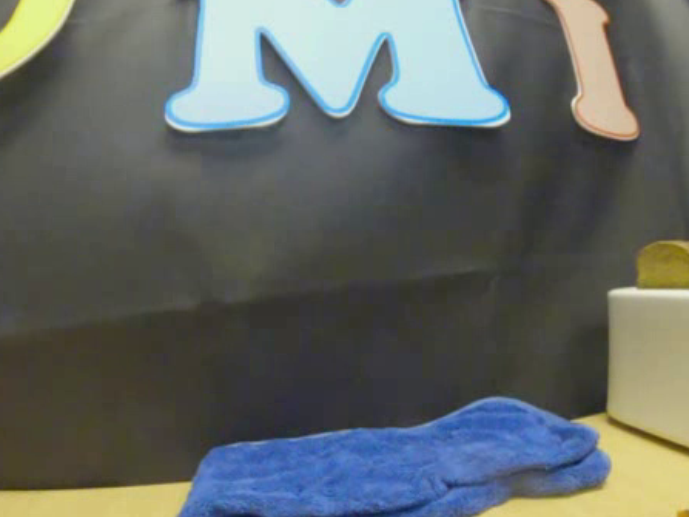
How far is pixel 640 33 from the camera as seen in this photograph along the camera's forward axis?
24.41 inches

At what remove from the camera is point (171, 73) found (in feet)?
1.574

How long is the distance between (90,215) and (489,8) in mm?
567

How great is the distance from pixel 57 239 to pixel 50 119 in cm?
15.6

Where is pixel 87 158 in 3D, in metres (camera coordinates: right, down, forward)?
(-0.259, -0.128, 0.450)

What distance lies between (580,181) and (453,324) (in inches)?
10.39

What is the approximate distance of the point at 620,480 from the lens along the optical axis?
1.105 feet

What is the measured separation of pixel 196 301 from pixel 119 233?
11.0 centimetres

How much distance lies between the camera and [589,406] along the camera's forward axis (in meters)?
0.521

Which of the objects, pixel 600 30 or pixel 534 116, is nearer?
pixel 534 116

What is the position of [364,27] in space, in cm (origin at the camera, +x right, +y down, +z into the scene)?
(2.2, -31.8, 53.1)

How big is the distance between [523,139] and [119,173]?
44.3 cm

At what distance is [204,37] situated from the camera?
19.44 inches

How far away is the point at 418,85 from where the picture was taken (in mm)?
529

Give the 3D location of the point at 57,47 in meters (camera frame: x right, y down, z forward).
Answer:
(-0.327, -0.303, 0.461)

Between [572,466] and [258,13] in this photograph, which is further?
[258,13]

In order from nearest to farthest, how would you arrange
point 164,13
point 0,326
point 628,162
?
point 0,326 → point 164,13 → point 628,162

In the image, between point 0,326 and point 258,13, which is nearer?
point 0,326

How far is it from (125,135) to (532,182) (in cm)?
44.4

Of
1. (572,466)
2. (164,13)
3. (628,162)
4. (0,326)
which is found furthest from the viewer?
(628,162)

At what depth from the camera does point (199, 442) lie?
17.13 inches

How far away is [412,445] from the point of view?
1.341 feet

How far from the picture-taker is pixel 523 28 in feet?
1.891
